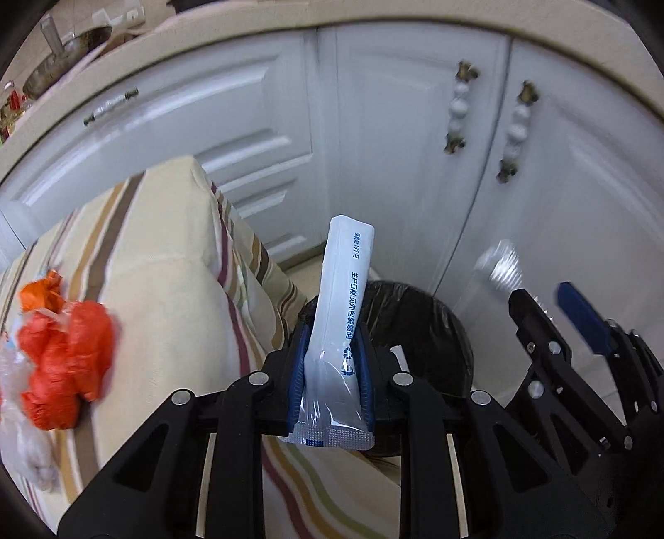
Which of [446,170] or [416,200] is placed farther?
[416,200]

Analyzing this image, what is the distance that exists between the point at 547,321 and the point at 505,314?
0.27 metres

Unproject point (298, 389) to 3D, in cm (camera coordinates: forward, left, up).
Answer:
(8.2, 1.2, -4.2)

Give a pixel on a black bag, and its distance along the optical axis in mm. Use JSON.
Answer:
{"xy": [423, 324], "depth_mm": 397}

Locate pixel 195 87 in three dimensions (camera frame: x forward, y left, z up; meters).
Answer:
(0.332, 0.253, 0.332)

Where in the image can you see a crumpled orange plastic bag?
[67, 353]

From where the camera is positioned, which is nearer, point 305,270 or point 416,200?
point 416,200

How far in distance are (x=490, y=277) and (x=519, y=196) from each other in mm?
133

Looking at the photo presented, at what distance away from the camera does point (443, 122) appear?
0.27 metres

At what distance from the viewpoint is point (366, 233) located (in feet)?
0.42

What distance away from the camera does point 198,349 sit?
0.406 feet

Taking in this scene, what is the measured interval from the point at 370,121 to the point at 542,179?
1.006 ft

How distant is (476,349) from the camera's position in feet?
1.31

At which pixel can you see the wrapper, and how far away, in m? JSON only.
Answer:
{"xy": [502, 265], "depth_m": 0.289}

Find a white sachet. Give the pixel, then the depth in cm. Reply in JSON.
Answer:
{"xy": [345, 290], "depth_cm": 11.6}

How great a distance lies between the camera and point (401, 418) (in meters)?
0.07

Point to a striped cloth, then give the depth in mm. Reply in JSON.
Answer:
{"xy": [166, 249], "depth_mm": 161}

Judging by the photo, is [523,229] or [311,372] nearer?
[311,372]

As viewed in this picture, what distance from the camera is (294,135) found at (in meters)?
0.52

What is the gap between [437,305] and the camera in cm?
37.7

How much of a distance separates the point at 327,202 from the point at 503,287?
1.758ft

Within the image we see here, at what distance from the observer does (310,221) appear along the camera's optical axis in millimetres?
738
